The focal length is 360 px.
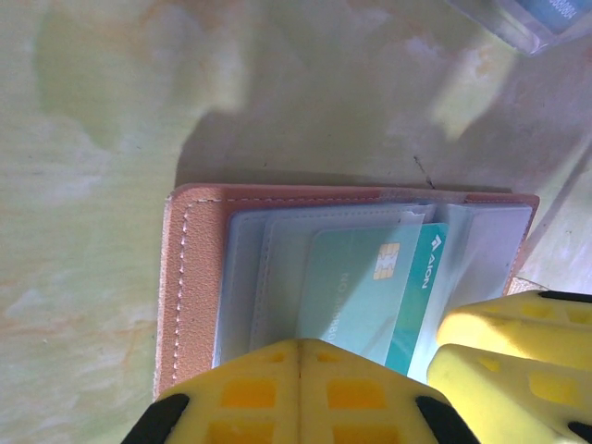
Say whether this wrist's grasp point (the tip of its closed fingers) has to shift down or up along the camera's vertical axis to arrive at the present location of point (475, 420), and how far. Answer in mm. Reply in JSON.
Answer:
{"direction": "down", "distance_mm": 22}

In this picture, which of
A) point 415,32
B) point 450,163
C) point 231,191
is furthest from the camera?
point 450,163

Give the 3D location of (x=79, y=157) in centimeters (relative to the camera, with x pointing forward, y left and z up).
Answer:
(6.2, 3.7, 1.1)

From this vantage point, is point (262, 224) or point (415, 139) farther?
point (415, 139)

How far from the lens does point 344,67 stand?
87 millimetres

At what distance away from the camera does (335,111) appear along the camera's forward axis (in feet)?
0.292

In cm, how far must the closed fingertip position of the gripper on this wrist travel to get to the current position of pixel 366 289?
2.4

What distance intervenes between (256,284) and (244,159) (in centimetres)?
2.8

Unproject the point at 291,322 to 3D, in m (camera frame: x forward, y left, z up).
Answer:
(0.092, 0.001, -0.026)

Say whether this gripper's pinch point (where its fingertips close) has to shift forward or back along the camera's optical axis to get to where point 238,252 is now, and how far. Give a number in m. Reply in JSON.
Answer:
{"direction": "back", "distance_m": 0.017}

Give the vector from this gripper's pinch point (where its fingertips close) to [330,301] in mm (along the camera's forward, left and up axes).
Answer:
(2, -8, 8)

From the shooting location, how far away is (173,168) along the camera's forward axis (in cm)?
7.1

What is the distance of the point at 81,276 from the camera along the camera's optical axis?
0.224 feet

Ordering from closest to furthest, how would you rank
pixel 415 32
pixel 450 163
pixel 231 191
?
1. pixel 231 191
2. pixel 415 32
3. pixel 450 163

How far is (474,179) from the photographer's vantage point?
0.445 ft

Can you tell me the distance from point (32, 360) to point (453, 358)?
0.101 m

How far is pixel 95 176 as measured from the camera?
6.4 cm

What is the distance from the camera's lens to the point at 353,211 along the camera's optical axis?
94 millimetres

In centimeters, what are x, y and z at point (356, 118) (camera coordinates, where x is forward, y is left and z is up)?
(9.4, -1.6, 2.7)

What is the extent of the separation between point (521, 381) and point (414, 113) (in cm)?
7.6

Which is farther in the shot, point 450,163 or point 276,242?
point 450,163

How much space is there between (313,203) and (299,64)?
0.104 feet

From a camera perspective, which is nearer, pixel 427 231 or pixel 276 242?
pixel 276 242

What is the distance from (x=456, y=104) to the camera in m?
0.115

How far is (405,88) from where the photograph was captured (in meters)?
0.100
